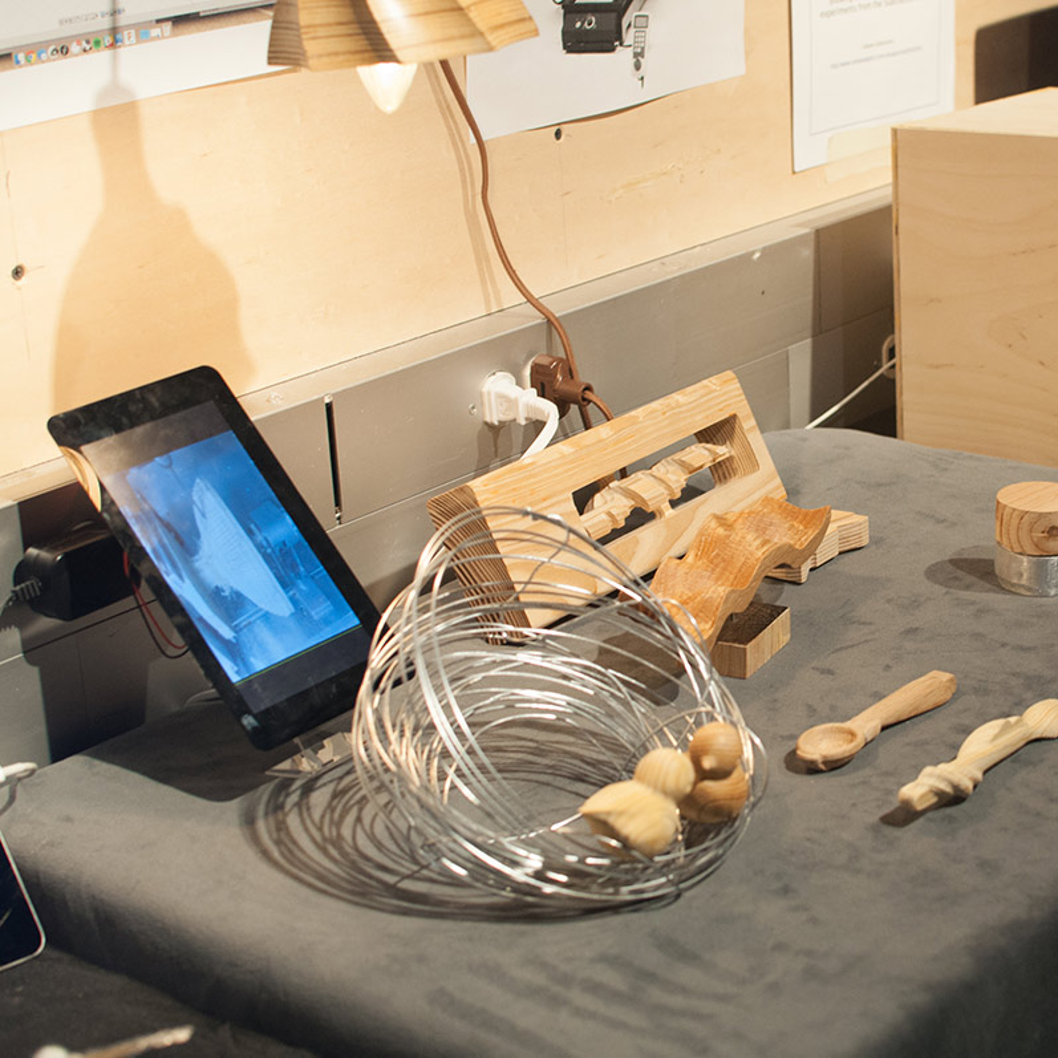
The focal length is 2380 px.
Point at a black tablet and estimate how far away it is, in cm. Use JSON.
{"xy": [225, 550], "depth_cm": 122.6}
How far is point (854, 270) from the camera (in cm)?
183.7
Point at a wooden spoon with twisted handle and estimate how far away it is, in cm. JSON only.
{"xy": [986, 754], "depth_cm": 119.7}
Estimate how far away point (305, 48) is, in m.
1.142
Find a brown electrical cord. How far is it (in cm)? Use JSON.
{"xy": [509, 267], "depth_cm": 156.1}
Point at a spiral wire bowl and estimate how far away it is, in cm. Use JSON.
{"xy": [534, 713], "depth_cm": 126.3}
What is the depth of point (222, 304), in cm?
139.3
